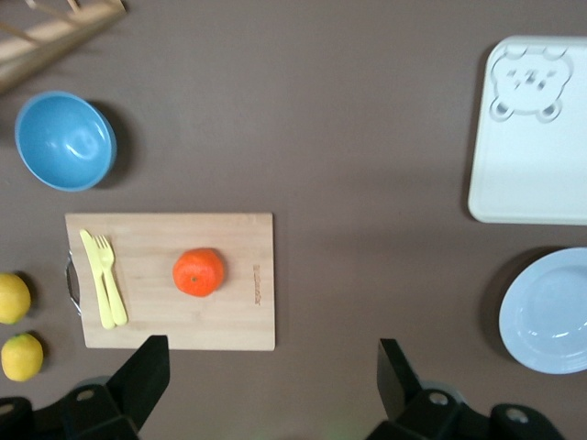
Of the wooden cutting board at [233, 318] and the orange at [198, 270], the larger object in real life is the wooden cutting board.
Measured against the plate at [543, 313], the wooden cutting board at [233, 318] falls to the left in the image.
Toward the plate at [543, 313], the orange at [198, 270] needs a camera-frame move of 0.559 m right, 0.083 m down and 0.075 m forward.
